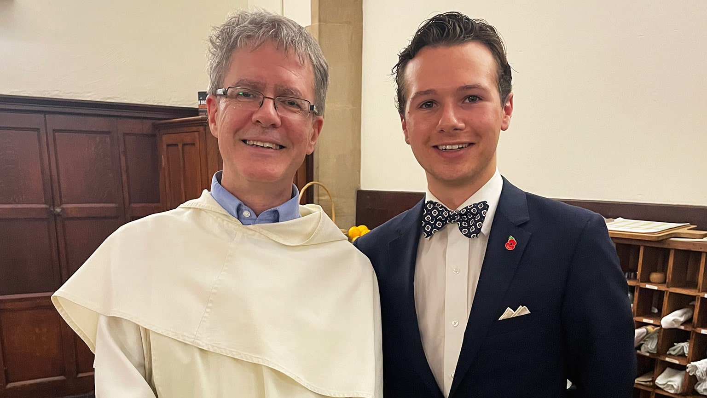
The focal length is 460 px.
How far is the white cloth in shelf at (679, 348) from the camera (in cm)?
207.4
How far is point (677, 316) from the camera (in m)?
2.039
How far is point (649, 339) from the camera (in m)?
2.148
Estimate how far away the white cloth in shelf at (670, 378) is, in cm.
208.8
